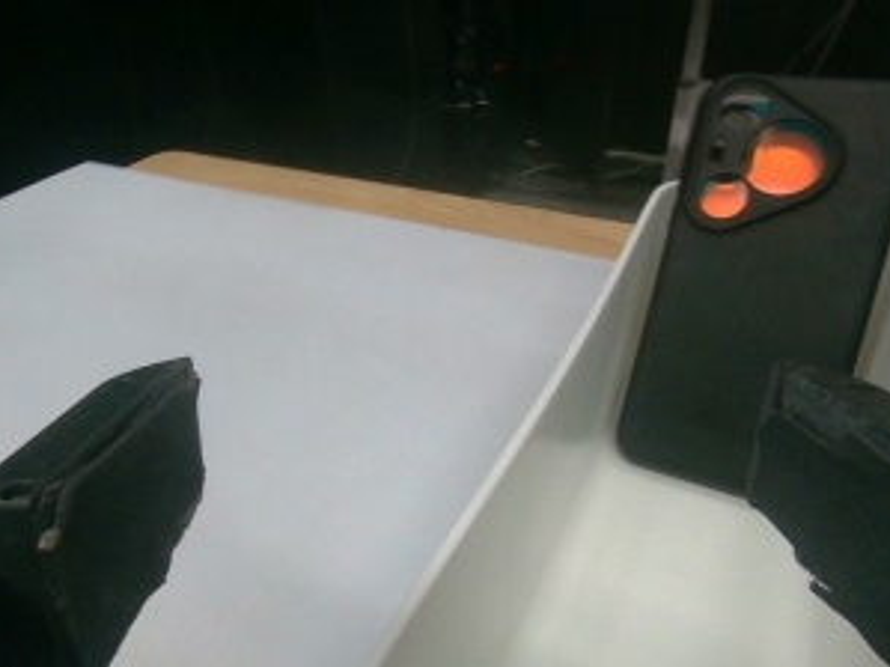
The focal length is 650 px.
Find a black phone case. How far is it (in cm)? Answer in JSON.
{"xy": [763, 293], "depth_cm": 24.7}
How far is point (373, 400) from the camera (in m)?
0.326
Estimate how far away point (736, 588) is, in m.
0.230
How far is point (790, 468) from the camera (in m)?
0.083
